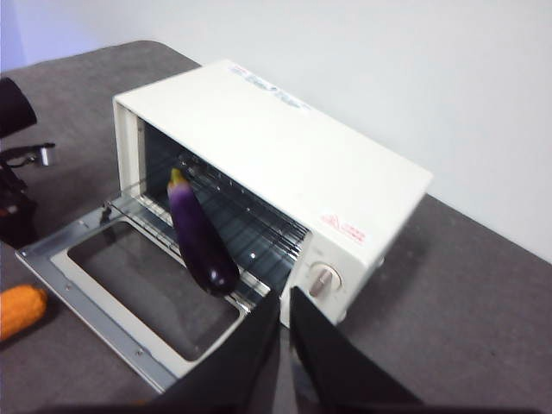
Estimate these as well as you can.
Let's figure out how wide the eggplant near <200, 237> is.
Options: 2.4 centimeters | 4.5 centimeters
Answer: 4.5 centimeters
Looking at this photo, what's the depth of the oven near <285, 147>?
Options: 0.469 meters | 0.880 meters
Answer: 0.469 meters
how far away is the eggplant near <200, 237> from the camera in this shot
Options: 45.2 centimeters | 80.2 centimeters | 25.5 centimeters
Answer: 45.2 centimeters
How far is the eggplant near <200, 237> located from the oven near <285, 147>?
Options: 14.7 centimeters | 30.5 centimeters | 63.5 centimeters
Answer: 14.7 centimeters
